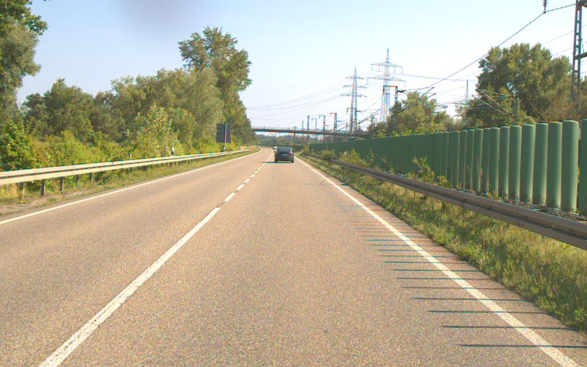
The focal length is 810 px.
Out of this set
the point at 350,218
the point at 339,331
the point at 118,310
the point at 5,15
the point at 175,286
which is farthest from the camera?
the point at 5,15

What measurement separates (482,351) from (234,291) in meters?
3.07

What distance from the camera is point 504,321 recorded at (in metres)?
7.20

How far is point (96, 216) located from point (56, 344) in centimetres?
1135

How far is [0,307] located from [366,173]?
28.7m

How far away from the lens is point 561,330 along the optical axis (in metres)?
6.86

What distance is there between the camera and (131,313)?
288 inches

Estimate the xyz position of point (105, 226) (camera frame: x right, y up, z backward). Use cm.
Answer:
(-347, -75, -1514)

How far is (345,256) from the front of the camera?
1140cm

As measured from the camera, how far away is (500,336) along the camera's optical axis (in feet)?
22.0

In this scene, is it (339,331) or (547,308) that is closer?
(339,331)

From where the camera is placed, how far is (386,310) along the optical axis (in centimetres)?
763

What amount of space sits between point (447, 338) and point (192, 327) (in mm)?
2083

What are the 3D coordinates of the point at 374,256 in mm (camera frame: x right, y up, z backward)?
(1140, -976, -11478)

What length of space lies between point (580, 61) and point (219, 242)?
84.2 feet

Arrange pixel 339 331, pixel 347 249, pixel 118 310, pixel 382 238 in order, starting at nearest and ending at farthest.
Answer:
1. pixel 339 331
2. pixel 118 310
3. pixel 347 249
4. pixel 382 238

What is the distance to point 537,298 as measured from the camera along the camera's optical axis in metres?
8.44

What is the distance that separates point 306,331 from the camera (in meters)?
6.74

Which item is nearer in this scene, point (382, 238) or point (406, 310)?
point (406, 310)

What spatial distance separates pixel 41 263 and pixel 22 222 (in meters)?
5.71

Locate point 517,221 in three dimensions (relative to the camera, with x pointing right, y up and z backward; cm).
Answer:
(345, -56, -1254)

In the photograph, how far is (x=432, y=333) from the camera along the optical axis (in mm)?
6794

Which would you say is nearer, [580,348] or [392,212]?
[580,348]
